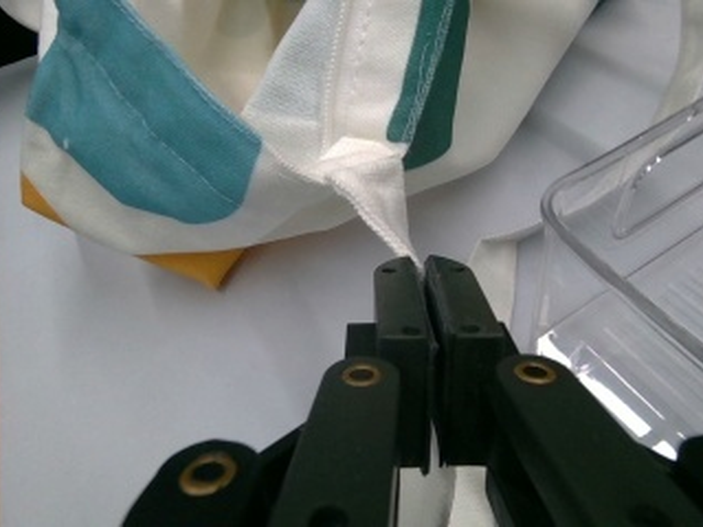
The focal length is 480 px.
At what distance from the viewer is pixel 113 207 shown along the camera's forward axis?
0.175 metres

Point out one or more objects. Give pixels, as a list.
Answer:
- tote bag [244,99]
- clear plastic tray [684,273]

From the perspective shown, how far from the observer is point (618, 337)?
16.8 centimetres

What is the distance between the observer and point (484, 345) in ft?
0.250

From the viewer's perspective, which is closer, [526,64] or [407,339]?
[407,339]

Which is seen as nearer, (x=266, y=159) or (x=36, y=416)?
(x=266, y=159)

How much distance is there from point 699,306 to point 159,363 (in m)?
0.212

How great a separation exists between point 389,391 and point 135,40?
0.464 feet

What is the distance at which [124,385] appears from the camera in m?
0.200

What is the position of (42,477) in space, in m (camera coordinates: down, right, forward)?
(0.079, -0.113, 0.182)

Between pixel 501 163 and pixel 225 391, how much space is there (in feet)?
0.541

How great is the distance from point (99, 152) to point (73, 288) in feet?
0.344

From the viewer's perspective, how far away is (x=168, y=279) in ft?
0.759

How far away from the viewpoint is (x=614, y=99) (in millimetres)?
245

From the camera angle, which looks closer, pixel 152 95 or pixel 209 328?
pixel 152 95

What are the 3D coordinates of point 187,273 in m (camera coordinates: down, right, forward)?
(0.004, -0.069, 0.207)

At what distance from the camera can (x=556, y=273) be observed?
18.8 cm

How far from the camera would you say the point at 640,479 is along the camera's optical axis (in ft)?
0.160
